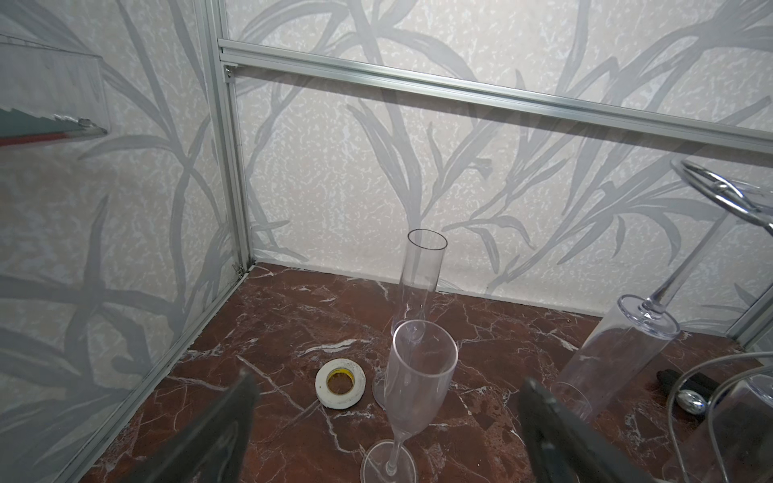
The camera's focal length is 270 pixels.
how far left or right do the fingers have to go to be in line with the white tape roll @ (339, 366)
left: 0.068 m
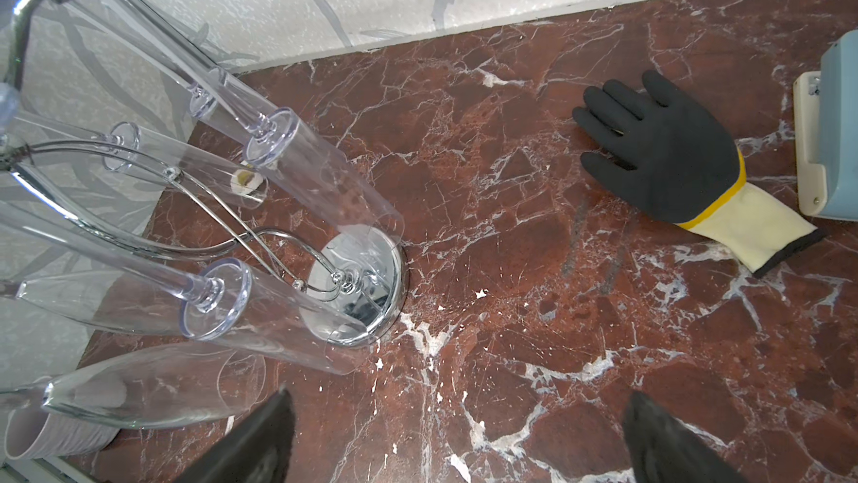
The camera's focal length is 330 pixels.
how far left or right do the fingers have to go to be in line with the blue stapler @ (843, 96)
right: 0.327 m
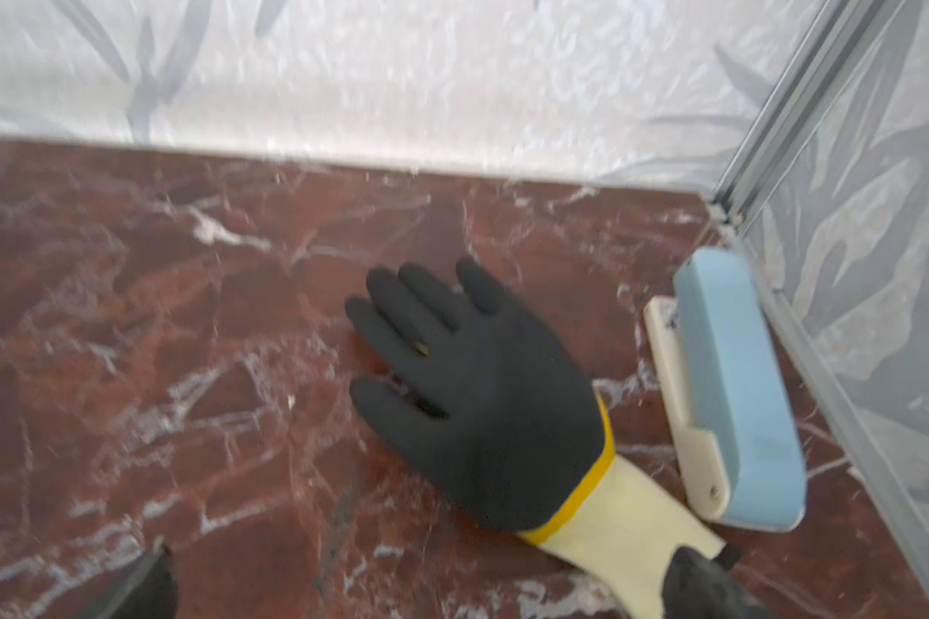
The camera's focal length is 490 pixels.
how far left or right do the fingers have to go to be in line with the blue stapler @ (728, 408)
right: 0.165 m
